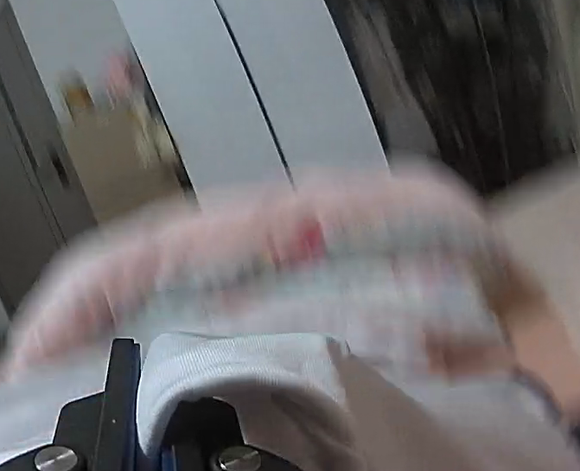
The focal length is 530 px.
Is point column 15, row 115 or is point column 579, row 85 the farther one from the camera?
Point column 15, row 115, it's more distant.

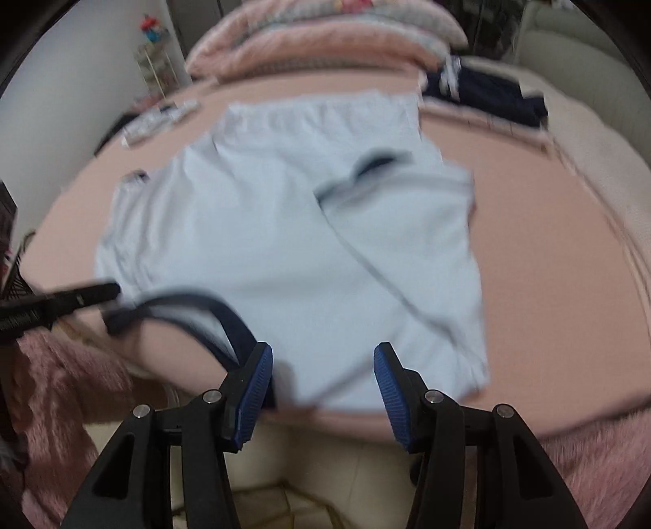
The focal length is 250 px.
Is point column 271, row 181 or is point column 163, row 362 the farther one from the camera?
Point column 271, row 181, it's more distant.

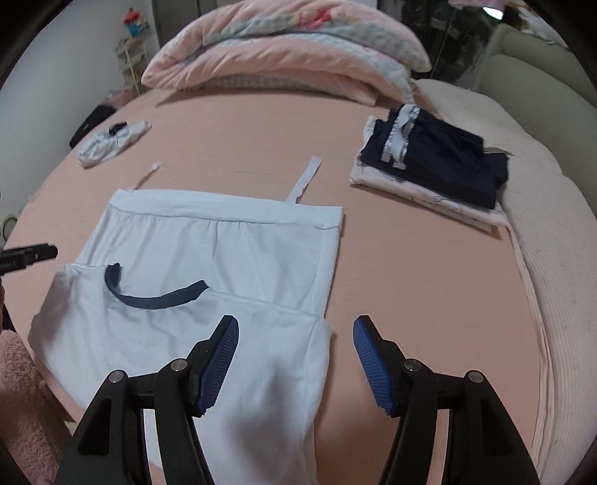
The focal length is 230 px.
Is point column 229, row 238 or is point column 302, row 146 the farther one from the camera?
Point column 302, row 146, it's more distant.

